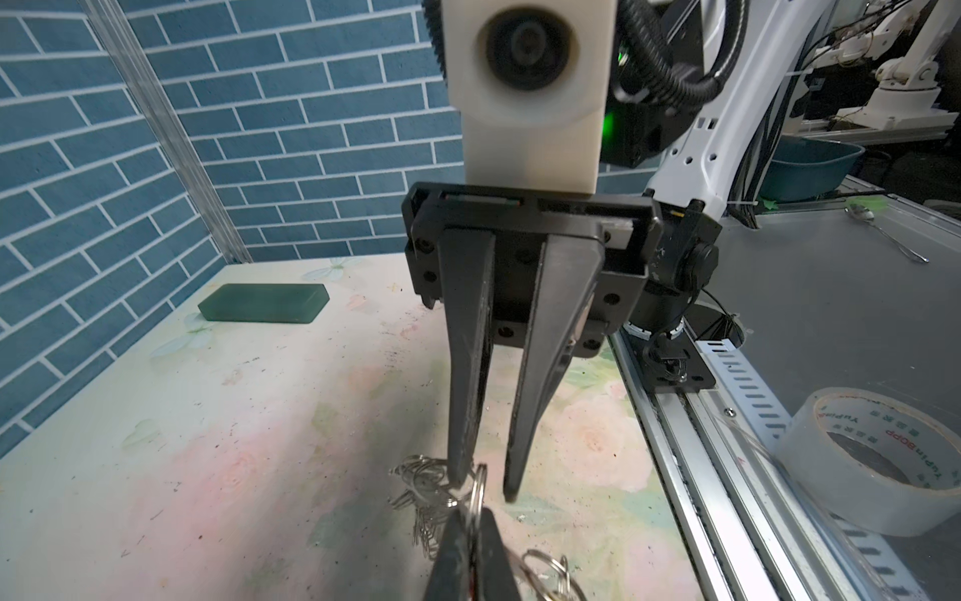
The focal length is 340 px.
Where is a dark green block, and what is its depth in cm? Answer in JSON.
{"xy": [275, 303], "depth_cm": 52.3}
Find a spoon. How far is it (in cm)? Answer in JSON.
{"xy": [859, 211], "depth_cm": 57.5}
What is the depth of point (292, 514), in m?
0.303
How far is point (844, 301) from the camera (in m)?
0.433
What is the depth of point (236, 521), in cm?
30.4
